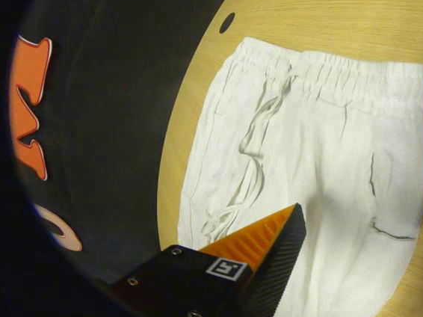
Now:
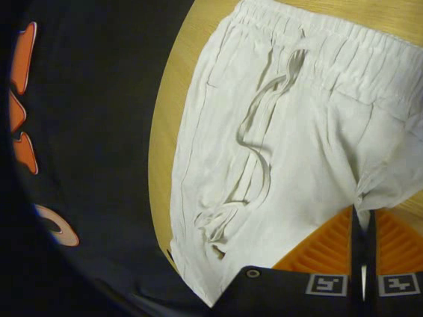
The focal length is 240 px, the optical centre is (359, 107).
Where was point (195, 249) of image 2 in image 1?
hidden
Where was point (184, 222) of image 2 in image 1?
[191, 233]
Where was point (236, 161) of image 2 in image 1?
[238, 169]
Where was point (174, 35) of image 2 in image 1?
[184, 70]
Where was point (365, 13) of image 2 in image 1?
[337, 54]
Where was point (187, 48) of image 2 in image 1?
[196, 82]
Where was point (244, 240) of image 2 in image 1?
hidden
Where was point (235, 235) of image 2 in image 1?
hidden
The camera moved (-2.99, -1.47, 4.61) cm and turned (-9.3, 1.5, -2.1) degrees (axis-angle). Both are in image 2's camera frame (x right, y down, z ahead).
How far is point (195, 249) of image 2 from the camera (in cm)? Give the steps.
In image 1: hidden, so can't triangulate
Depth by eye ≈ 25.0 cm
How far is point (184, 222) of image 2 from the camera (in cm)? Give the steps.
In image 1: (191, 233)
Lens distortion: too large to triangulate
Depth by eye ≈ 27.4 cm
